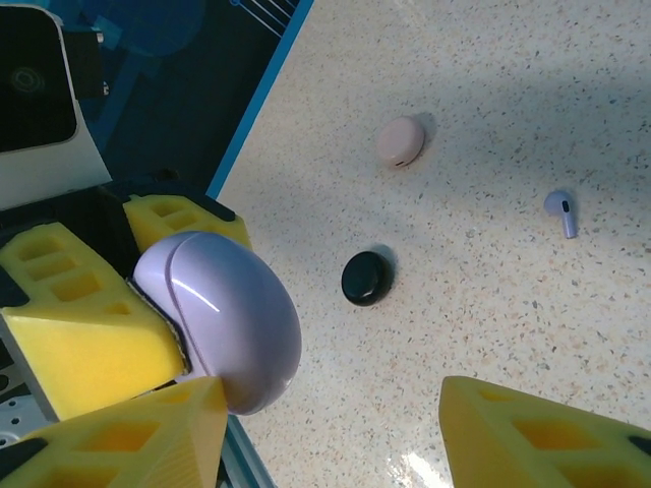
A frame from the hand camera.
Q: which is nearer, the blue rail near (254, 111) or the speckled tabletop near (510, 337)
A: speckled tabletop
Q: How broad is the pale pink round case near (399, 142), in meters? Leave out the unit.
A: 0.050
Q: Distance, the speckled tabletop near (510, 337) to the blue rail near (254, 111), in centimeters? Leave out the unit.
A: 56.9
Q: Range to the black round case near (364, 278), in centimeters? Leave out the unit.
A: 34.2
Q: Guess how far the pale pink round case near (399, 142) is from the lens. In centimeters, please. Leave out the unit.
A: 36.4
